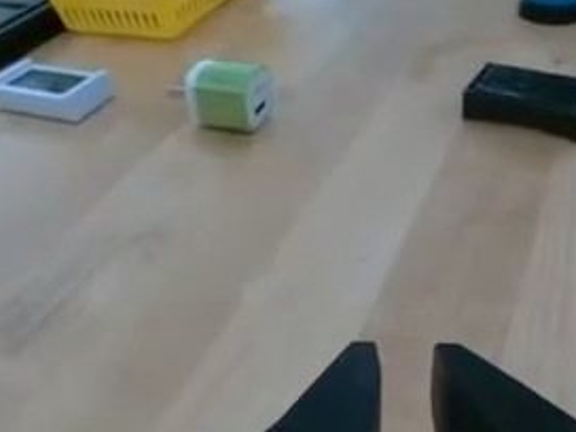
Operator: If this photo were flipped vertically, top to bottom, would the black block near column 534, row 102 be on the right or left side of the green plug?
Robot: right
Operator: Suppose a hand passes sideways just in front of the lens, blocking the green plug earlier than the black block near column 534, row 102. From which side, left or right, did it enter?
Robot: left
